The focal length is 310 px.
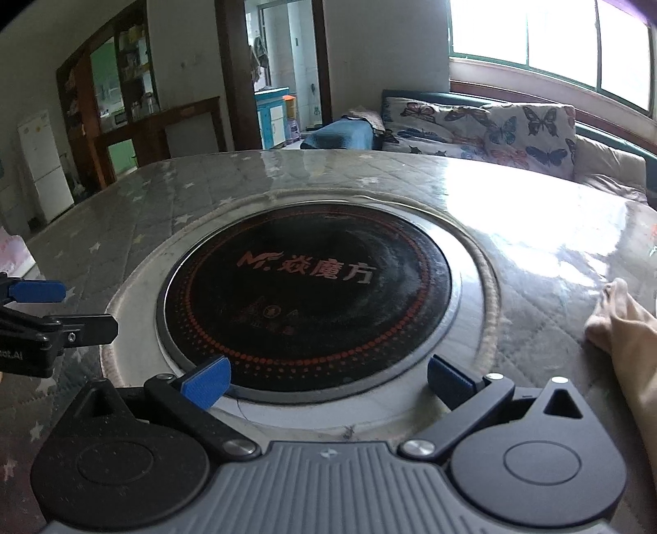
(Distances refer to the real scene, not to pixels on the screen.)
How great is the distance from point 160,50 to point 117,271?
2861mm

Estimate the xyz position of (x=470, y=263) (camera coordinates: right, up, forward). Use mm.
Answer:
(109, 17, 219)

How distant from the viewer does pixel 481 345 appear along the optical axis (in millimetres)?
158

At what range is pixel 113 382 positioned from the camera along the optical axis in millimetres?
149

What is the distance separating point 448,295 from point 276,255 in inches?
5.49

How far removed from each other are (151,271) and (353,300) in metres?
0.185

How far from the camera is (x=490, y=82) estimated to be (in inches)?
67.83

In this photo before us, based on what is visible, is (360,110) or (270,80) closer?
(360,110)

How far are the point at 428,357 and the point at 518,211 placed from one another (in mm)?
236

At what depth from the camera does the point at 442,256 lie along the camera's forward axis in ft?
0.769

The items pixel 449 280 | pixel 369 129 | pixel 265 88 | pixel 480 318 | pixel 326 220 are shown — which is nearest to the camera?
pixel 480 318

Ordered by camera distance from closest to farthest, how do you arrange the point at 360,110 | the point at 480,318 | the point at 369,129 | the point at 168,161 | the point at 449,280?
the point at 480,318, the point at 449,280, the point at 168,161, the point at 369,129, the point at 360,110

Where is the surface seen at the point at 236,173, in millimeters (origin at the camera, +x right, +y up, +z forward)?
(-146, 175, 442)

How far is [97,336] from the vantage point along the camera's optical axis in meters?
0.145

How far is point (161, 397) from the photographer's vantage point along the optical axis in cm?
7.2

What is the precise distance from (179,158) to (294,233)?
52.1 cm

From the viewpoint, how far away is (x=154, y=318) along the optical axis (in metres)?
0.201

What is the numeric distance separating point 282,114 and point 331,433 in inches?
140.73

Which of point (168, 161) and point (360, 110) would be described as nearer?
point (168, 161)

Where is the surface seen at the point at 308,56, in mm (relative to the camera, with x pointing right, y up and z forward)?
(-294, 3210, 3397)

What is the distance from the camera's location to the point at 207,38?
165.5 centimetres

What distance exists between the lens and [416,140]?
1427 millimetres

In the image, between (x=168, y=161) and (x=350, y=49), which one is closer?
(x=168, y=161)
